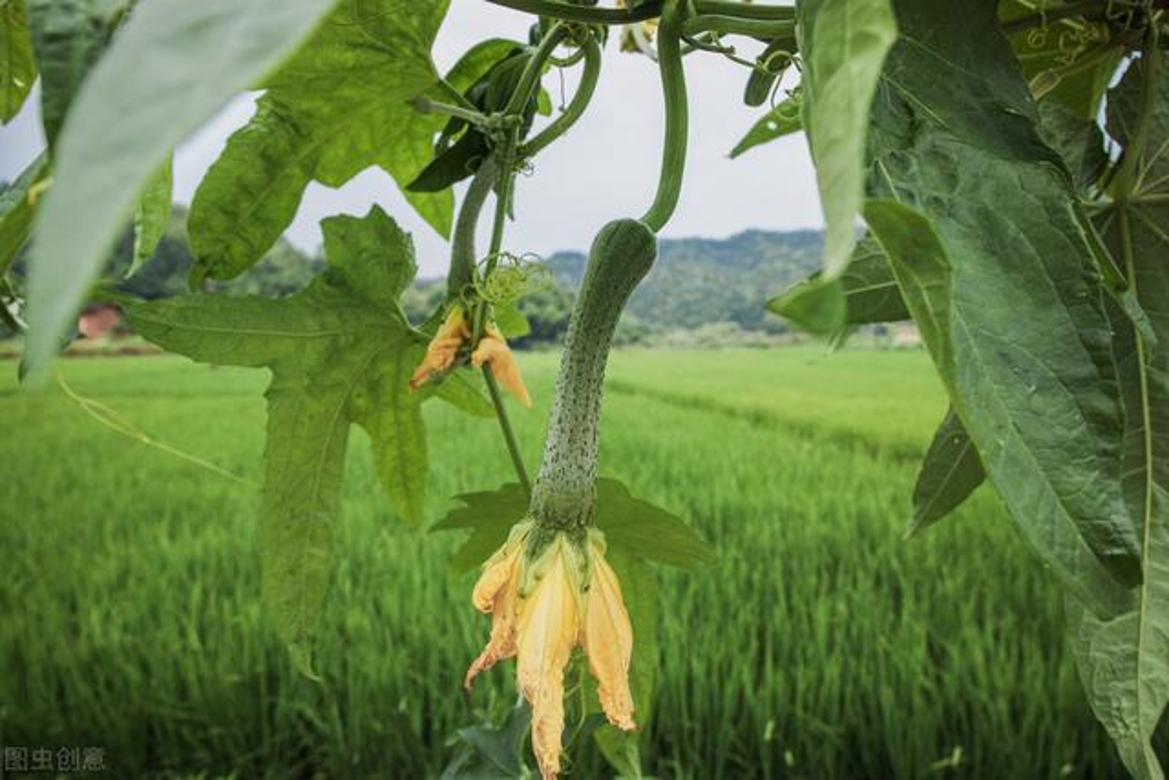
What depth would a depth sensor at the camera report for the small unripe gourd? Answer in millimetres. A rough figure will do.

522 mm

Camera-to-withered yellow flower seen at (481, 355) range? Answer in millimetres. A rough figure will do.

651 mm

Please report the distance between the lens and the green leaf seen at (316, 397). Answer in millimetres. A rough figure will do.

686 mm

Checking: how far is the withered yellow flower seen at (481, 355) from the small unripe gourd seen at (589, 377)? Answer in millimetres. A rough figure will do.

138 mm

